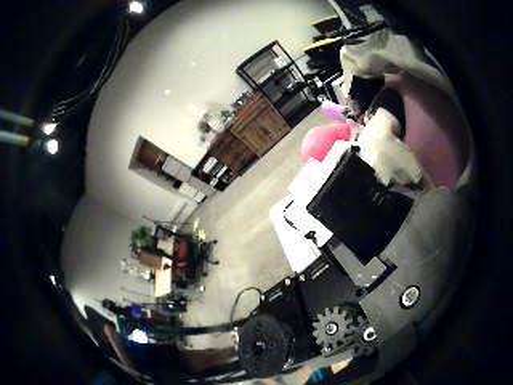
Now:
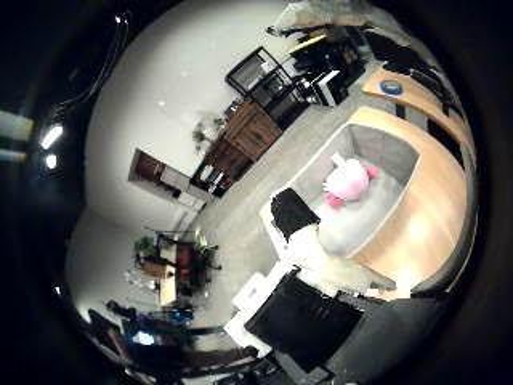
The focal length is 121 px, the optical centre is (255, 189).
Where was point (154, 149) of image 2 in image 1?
[157, 138]
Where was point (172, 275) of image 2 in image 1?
[168, 266]
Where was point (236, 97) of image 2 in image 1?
[246, 89]
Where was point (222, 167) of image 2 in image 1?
[225, 160]
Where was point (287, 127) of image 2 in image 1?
[296, 125]
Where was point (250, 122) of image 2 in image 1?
[259, 117]
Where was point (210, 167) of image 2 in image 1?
[214, 160]
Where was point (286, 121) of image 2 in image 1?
[295, 118]
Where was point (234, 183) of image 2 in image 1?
[237, 178]
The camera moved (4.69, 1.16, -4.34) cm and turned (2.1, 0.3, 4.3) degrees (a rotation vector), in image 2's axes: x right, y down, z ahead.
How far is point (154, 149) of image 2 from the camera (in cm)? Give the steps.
Same point in image 1: (157, 138)
Lens distortion: too large to triangulate
Depth by eye ~ 185.8 cm
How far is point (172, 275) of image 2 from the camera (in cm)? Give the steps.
Same point in image 1: (168, 266)
Lens distortion: too large to triangulate
Depth by eye ~ 134.8 cm
